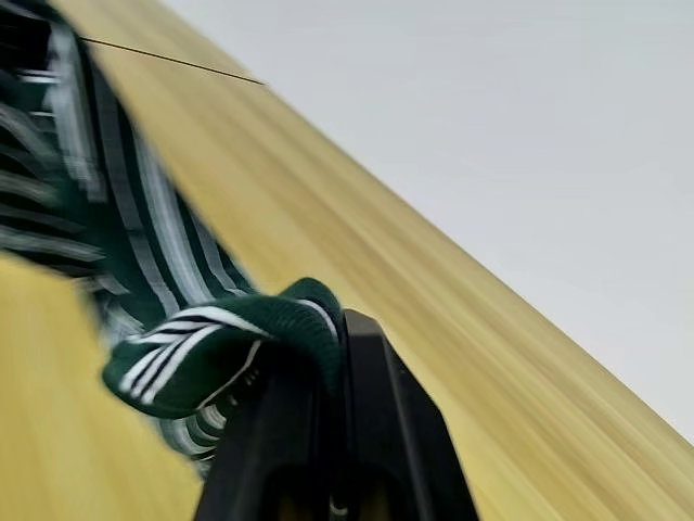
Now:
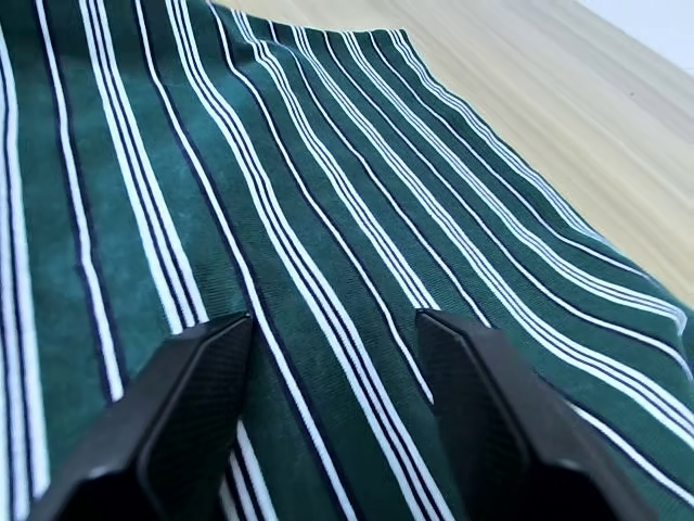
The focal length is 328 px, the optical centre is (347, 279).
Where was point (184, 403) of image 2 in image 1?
on the gripper
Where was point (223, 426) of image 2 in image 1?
on the gripper
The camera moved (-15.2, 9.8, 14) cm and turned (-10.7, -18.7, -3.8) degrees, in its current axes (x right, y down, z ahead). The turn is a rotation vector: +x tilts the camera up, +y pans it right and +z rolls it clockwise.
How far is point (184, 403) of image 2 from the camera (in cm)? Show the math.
Match in image 1: it moves with the camera, so can't triangulate
Estimated depth ≈ 6.2 cm
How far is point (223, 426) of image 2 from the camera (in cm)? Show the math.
Match in image 1: it moves with the camera, so can't triangulate
Estimated depth ≈ 7.6 cm
